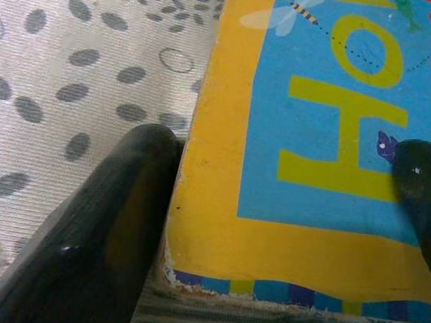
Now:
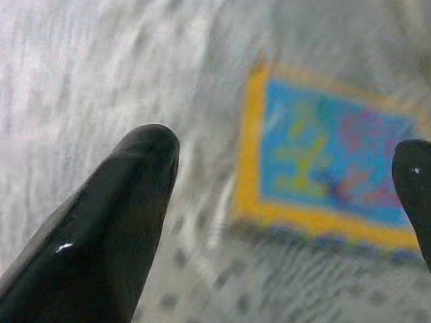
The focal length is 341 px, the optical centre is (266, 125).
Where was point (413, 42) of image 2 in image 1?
out of view
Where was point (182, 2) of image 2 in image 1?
out of view
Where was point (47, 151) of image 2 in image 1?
out of view
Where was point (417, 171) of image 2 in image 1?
on the gripper
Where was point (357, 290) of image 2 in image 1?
out of view
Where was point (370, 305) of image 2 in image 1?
out of view
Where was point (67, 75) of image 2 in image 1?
out of view
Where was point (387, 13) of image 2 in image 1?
out of view
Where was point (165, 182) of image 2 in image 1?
on the gripper
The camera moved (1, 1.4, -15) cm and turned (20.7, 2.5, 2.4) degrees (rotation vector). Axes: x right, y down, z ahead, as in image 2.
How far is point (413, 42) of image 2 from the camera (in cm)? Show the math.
Same point in image 1: out of view, so can't triangulate
Estimated depth ≈ 48.6 cm
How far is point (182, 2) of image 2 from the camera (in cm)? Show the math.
Same point in image 1: out of view, so can't triangulate
Estimated depth ≈ 38.1 cm
